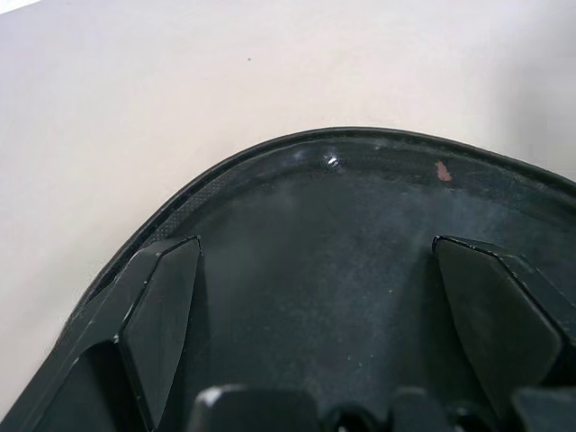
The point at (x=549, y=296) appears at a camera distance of 6.3 cm.
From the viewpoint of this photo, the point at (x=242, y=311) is 9.7 cm away.
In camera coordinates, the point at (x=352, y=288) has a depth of 10.1 cm.
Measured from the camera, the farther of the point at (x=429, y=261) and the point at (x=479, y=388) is the point at (x=429, y=261).
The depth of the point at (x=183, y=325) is 8.9 cm.
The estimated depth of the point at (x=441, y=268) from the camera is 10.1 cm.
